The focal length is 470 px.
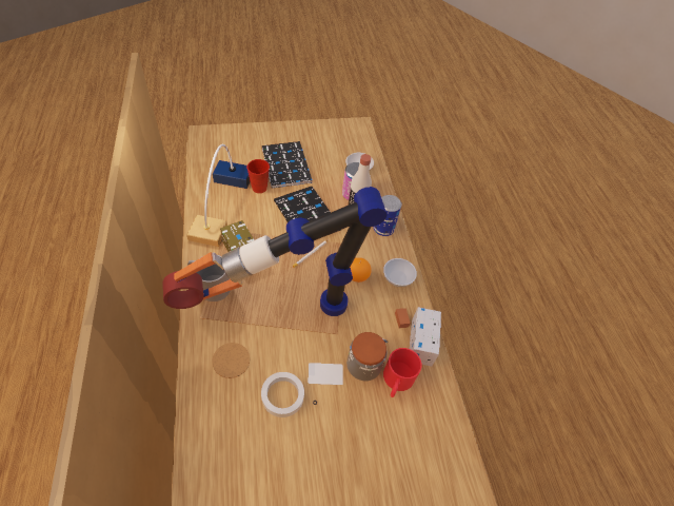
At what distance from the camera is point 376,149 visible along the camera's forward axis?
5.613 ft

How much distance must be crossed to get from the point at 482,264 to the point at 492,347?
19.25 inches

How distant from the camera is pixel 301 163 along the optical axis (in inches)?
63.53

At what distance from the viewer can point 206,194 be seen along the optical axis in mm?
1321

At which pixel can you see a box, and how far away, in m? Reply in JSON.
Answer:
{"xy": [425, 334], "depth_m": 1.188}

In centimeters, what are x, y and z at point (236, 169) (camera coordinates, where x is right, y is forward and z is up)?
(-33.2, 152.9, 27.7)

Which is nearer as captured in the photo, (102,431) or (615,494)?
(102,431)

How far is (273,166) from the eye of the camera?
5.236ft

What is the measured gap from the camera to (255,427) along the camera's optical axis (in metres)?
1.08

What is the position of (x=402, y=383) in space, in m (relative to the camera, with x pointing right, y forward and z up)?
(0.155, 1.129, -0.308)

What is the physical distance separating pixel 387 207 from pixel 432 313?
33.8cm

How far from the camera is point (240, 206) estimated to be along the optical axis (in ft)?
4.89

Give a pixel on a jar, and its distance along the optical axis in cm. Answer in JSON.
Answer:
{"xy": [367, 356], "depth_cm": 110.3}

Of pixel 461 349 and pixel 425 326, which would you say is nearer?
pixel 425 326

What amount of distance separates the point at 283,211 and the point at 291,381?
21.97 inches

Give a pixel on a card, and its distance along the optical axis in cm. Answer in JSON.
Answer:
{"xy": [325, 373], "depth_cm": 117.6}

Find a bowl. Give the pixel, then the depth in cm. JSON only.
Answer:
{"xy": [399, 272], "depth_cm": 138.2}

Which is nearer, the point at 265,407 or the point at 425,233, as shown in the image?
the point at 265,407

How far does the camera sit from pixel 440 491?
104.0cm

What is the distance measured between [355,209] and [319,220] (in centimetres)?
8.6

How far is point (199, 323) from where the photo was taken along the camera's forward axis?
122.8cm
